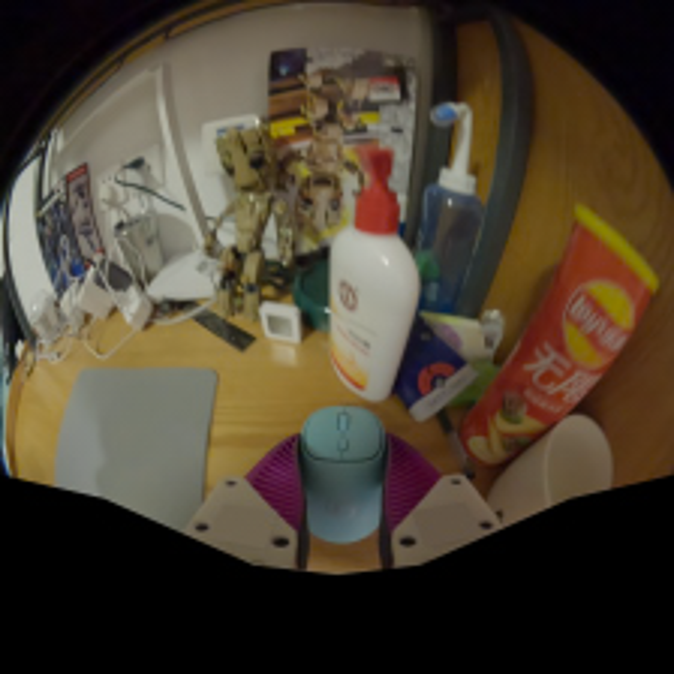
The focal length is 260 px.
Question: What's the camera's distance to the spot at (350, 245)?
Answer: 15.7 centimetres

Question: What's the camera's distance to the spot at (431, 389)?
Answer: 22.2 centimetres

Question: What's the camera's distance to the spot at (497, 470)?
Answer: 18.2 centimetres

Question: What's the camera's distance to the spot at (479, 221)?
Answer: 22.4 centimetres

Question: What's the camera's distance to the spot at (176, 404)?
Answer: 22.5 centimetres

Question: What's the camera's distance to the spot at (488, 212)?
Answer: 21.3 centimetres

